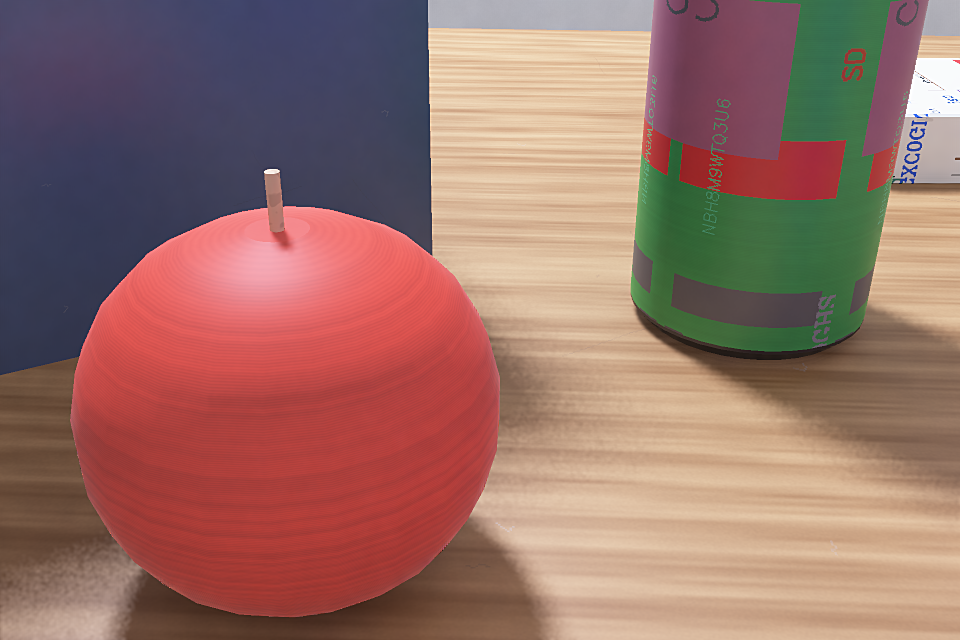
From the lens, pixel (x=206, y=601) is about 16.9 centimetres away.
Of pixel (x=419, y=577) and pixel (x=494, y=340), the camera is farther from pixel (x=494, y=340).
Of pixel (x=619, y=289) and pixel (x=149, y=113), the camera is closer to pixel (x=149, y=113).
Looking through the camera, pixel (x=215, y=461) is about 15.0 centimetres away.
